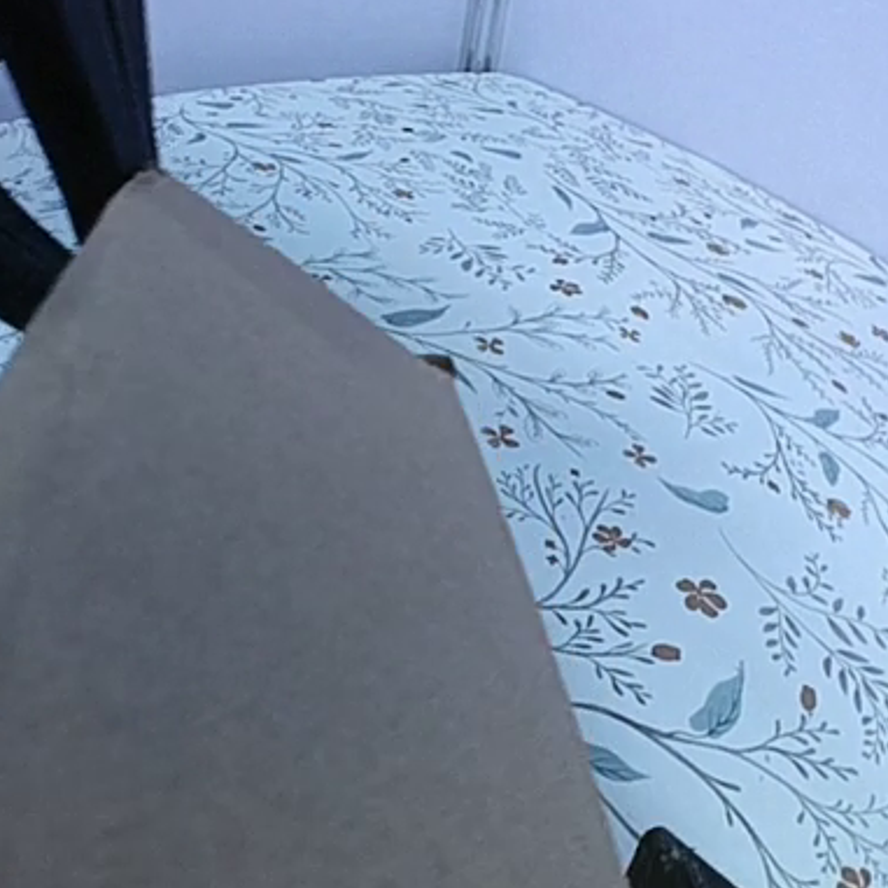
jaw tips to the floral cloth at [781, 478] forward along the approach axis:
7.5 in.
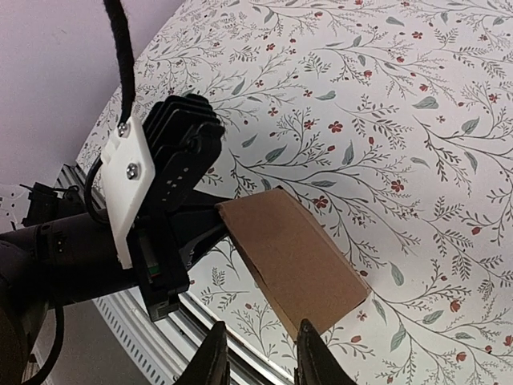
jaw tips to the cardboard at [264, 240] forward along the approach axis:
3.7 in.
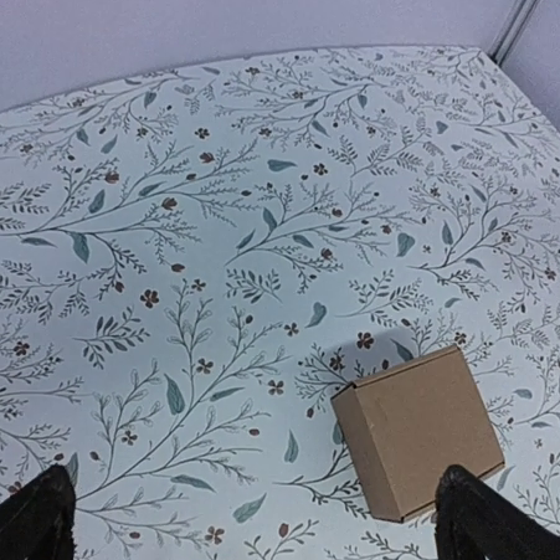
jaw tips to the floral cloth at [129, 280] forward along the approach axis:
11.1 in.
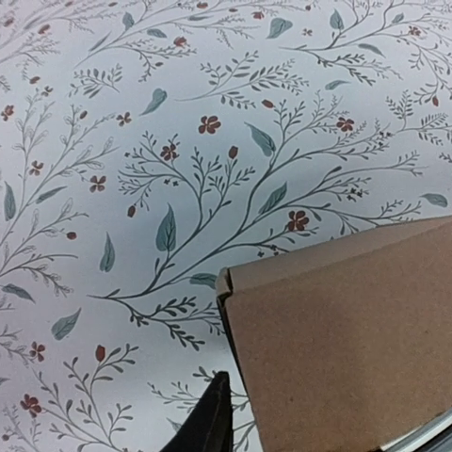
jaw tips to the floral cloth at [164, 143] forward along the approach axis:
6.4 in.
